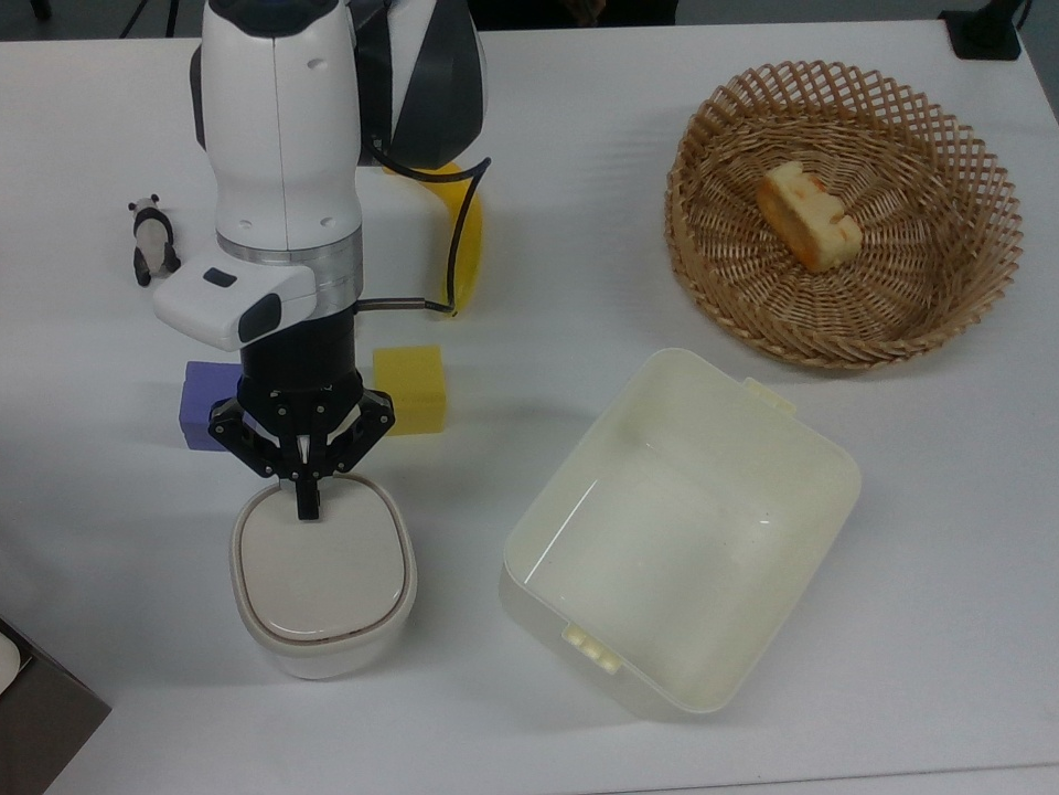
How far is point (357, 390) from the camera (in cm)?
64.8
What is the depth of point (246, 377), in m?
0.62
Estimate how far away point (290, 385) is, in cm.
60.9
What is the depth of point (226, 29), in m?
0.50
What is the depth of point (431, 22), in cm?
59.2
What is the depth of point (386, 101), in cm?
59.2
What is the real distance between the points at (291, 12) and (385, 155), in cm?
14.7
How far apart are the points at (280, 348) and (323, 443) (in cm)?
9.2
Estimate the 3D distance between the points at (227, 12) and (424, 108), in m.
0.14
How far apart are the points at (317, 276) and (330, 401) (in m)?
0.11
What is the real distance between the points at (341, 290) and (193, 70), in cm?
15.7
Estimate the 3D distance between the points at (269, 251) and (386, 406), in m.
0.16
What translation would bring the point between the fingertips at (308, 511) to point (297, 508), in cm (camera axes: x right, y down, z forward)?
-0.7, -0.4, -1.2
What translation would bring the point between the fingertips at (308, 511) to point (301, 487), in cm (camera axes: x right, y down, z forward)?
-0.2, -2.0, -2.7
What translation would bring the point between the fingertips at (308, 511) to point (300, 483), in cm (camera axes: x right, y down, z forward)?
-0.3, -2.3, -2.9
